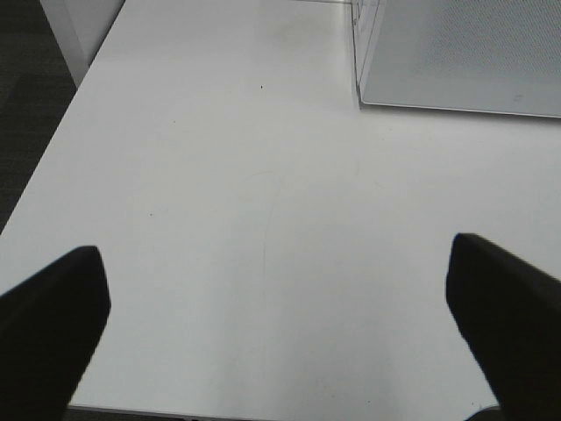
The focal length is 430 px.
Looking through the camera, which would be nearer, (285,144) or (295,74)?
(285,144)

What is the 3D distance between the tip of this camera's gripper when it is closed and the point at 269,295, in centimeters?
28.9

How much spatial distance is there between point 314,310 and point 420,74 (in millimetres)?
294

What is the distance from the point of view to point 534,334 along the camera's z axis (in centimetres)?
8.8

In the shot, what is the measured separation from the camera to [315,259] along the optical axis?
0.43 meters

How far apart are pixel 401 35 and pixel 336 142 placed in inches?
5.42

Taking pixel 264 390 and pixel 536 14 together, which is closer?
pixel 264 390

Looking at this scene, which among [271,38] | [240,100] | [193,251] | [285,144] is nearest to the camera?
[193,251]

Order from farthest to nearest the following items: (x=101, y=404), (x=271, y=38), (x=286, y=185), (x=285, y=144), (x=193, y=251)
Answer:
(x=271, y=38) > (x=285, y=144) > (x=286, y=185) > (x=193, y=251) > (x=101, y=404)

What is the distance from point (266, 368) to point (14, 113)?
1.68 meters

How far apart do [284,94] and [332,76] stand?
7.7cm

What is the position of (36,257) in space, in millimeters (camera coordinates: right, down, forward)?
(-232, 63, 418)

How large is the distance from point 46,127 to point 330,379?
158.1 cm

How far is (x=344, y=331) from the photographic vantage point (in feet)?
1.26

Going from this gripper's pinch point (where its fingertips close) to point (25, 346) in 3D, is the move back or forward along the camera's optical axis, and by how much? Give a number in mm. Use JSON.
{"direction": "back", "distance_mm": 35}

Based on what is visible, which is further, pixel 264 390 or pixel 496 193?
pixel 496 193

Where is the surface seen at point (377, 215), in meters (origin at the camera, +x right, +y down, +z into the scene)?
(0.105, 0.026, 0.461)

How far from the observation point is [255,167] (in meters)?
0.50

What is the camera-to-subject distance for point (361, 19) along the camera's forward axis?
56.1cm

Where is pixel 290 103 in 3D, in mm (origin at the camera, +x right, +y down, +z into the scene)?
(15, -115, 564)

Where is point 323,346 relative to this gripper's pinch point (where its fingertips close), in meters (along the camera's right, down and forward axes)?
(0.039, 0.102, 0.256)

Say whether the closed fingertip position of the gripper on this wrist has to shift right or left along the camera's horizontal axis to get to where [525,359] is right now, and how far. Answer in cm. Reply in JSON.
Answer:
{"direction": "right", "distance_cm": 5.2}

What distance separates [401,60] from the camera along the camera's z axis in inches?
18.97

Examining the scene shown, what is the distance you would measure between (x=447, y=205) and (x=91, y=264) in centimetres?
42.8

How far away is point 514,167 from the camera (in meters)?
0.51

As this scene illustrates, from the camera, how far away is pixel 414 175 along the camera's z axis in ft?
1.63

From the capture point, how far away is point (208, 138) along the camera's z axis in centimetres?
52.1
